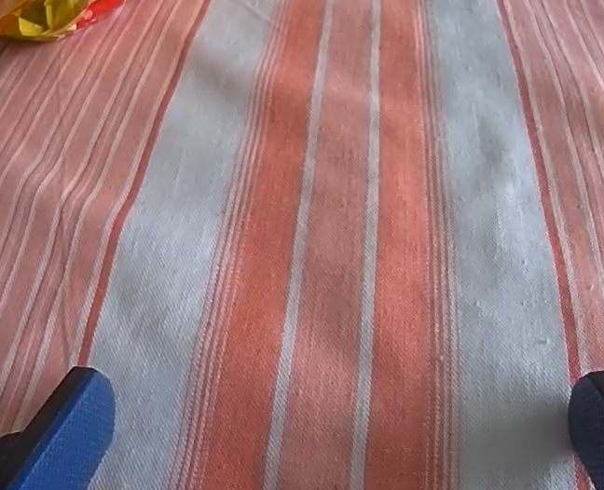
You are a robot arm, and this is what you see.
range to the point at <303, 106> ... 0.171 metres
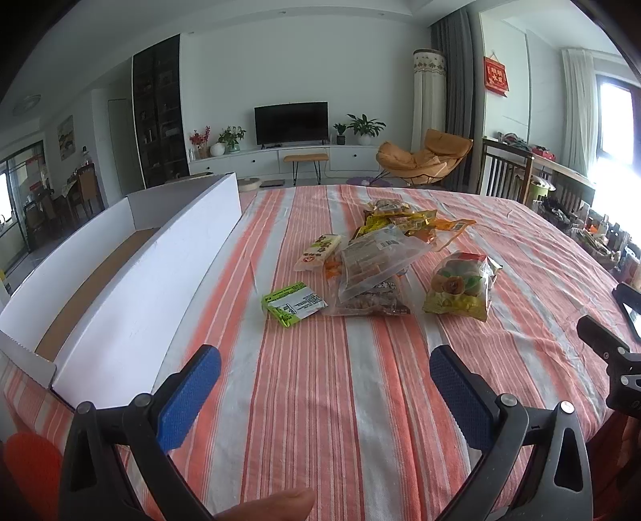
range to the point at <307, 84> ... 2.296 metres
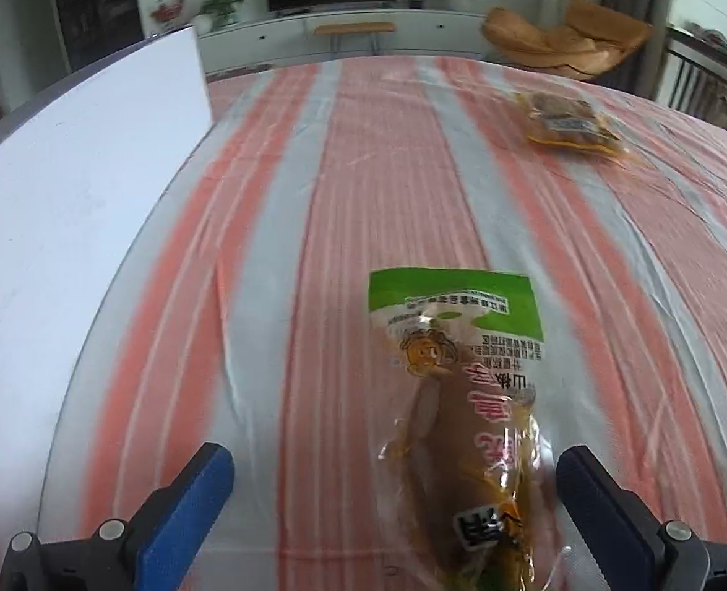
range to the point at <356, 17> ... 2.050 metres
